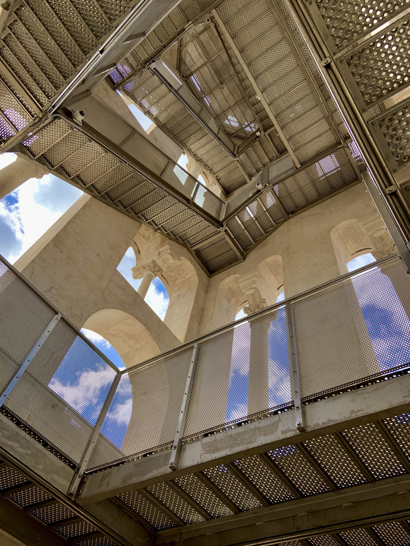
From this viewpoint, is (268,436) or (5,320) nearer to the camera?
(268,436)

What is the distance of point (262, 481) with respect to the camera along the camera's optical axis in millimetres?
6191

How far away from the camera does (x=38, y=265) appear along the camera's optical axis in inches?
401

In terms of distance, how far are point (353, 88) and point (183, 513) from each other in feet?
21.9

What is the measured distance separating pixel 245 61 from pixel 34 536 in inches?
528

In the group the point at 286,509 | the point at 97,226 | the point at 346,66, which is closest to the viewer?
the point at 346,66

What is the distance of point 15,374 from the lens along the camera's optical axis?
21.0ft

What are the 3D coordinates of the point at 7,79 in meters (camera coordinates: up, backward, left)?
(3.79, -8.41, 3.87)

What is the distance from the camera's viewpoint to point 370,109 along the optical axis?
197 inches

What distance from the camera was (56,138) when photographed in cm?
1121

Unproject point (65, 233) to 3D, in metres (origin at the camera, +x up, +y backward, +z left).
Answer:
(1.04, -11.35, 3.68)

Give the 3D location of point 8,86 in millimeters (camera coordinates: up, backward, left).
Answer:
(3690, -8469, 3884)

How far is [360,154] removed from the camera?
5125 mm

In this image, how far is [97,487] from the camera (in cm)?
647

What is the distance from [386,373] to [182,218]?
1043cm

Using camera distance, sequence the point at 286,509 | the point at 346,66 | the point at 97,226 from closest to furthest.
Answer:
1. the point at 346,66
2. the point at 286,509
3. the point at 97,226

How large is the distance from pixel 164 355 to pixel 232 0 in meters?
11.6

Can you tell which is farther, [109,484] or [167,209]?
[167,209]

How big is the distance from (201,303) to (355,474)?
33.8 ft

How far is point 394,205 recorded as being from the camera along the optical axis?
5.23 m

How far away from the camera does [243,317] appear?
7.32m

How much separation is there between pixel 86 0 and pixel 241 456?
7.71 meters

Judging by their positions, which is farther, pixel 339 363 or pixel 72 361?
pixel 72 361
